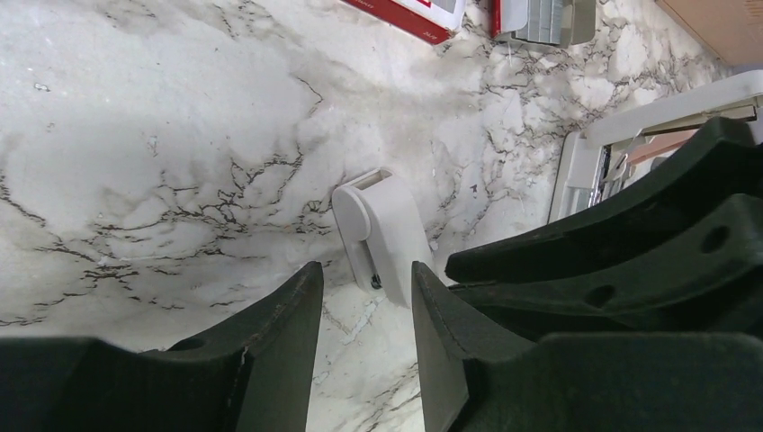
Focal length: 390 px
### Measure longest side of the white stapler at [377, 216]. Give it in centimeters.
approximately 6 cm

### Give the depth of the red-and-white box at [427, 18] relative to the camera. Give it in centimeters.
approximately 18 cm

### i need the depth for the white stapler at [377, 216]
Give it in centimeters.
approximately 16 cm

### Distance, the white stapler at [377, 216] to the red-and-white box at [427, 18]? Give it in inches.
approximately 4 in

